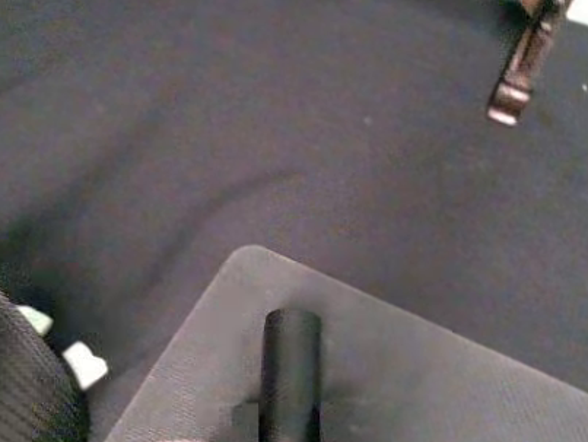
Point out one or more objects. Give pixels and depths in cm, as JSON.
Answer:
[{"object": "marker", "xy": [292, 393], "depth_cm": 15.7}]

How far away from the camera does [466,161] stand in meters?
0.26

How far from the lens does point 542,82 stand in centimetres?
29.2

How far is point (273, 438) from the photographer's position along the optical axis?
152mm

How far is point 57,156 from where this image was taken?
24.9cm

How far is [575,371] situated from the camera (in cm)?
20.2

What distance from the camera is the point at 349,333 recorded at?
205mm

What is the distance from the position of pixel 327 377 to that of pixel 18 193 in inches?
5.85

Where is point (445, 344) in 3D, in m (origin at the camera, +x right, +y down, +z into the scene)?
(0.053, 0.044, 0.205)

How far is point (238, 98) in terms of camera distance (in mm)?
276

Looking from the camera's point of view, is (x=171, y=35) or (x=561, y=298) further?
(x=171, y=35)

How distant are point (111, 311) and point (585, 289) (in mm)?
178

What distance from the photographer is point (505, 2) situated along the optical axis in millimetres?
330

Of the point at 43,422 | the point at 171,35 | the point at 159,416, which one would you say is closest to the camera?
the point at 43,422

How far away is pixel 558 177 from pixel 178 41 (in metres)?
0.20

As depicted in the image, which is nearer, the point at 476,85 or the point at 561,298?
the point at 561,298

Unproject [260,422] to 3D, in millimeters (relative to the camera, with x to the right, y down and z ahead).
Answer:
(-9, 55, 156)

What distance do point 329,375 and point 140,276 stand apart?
0.261 feet
